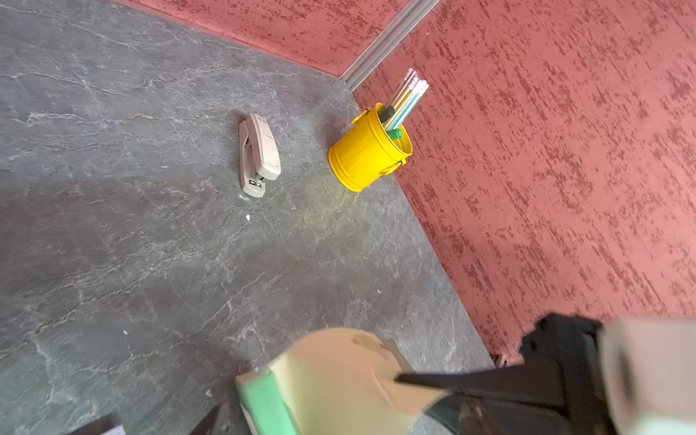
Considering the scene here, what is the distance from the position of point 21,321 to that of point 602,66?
832mm

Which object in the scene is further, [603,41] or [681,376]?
[603,41]

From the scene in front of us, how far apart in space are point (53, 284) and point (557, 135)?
76.6 cm

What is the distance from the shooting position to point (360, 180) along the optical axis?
1.856 ft

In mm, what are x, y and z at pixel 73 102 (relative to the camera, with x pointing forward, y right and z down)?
(296, -250, -97)

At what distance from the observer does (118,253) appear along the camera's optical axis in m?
0.263

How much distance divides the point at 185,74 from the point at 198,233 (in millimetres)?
215

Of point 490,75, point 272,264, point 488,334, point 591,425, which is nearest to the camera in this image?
point 591,425

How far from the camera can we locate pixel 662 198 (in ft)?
1.857

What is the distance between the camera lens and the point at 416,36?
2.497ft

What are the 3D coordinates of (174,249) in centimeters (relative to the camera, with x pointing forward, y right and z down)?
(29.9, -16.3, 2.9)

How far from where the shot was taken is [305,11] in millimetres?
597

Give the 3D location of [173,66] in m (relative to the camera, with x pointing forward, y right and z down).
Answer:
(0.408, -0.218, -0.175)

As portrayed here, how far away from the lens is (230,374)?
282 millimetres

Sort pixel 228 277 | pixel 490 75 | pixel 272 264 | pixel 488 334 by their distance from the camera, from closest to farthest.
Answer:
pixel 228 277 < pixel 272 264 < pixel 490 75 < pixel 488 334

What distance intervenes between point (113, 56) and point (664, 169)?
2.705 feet

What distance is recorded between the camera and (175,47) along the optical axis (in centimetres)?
42.6

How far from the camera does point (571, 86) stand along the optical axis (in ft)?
2.026

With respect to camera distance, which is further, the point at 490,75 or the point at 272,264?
the point at 490,75

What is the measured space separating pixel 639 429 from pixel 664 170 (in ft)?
2.196

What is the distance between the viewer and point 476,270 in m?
0.748

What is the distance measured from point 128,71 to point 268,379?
35.8cm

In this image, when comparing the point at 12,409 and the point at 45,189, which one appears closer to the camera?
the point at 12,409
